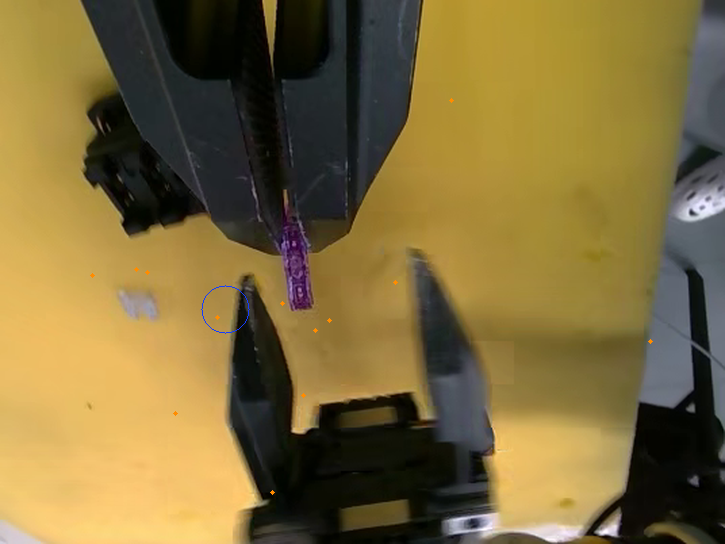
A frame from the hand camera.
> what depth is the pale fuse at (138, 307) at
approximately 27.3cm
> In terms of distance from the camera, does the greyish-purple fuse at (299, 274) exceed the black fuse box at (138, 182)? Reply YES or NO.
NO
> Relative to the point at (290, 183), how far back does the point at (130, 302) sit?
approximately 20.0cm
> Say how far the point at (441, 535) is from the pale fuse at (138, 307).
approximately 19.3cm
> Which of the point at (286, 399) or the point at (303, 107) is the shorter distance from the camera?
the point at (303, 107)
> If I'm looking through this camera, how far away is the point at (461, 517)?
approximately 15.8cm
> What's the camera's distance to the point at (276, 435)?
approximately 15.9cm
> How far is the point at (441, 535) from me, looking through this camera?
approximately 15.3cm
